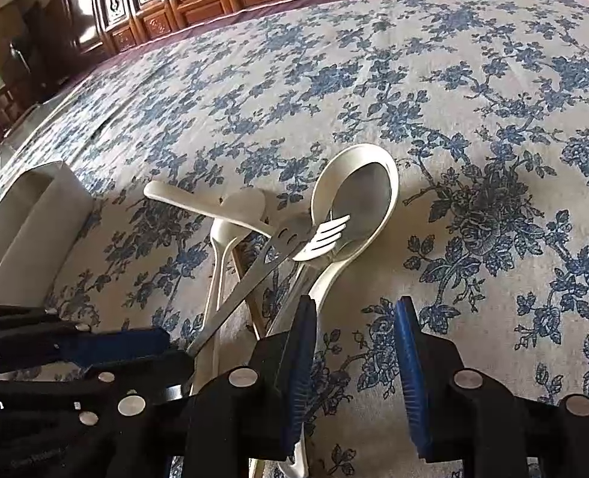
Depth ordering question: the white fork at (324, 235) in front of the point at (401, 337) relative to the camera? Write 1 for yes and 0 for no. 0
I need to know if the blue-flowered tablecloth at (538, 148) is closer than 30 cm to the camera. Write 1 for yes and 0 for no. 1
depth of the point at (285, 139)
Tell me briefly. The depth of the point at (285, 139) is 0.279 m.
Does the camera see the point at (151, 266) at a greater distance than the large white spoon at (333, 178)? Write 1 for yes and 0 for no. 1
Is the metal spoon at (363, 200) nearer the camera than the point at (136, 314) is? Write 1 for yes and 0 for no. 1
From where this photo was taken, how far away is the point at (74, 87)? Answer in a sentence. From where the picture was taken, the point at (74, 87) is about 0.748 m away.
